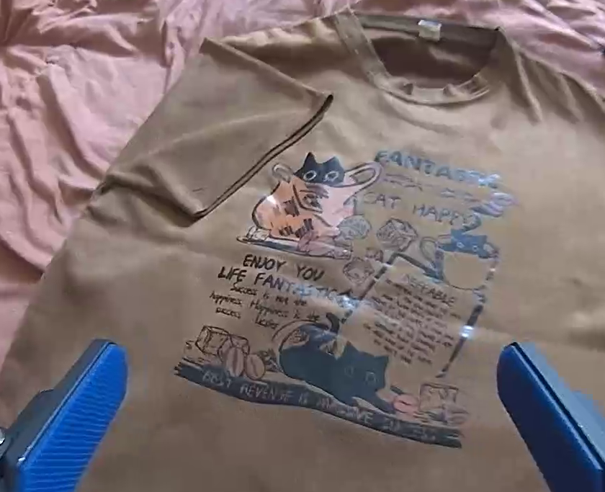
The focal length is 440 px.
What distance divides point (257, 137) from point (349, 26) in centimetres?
17.5

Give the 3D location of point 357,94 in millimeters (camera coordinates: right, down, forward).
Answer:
(54, -149, 438)

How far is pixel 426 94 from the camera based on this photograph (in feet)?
1.425

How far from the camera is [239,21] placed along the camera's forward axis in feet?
1.728

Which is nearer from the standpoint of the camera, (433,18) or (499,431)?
(499,431)

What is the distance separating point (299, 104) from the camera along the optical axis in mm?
433

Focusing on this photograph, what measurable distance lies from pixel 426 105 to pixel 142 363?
34.7 cm

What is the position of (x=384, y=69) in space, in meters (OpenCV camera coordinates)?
(0.085, -0.181, 0.448)

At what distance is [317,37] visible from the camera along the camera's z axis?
464mm

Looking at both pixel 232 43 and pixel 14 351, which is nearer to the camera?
pixel 14 351

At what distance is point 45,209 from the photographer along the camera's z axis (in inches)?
17.13

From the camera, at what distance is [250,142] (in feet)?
1.370

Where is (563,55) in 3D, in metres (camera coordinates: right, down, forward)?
(0.297, -0.213, 0.433)

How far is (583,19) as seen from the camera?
456 millimetres

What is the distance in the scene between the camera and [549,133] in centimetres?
40.2

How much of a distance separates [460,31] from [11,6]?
0.688 meters

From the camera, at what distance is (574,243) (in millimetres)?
349

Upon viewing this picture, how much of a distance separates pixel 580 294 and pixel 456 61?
0.892 feet

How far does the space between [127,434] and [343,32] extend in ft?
1.436

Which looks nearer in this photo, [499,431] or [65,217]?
[499,431]

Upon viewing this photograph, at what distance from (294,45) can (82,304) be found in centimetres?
33.4
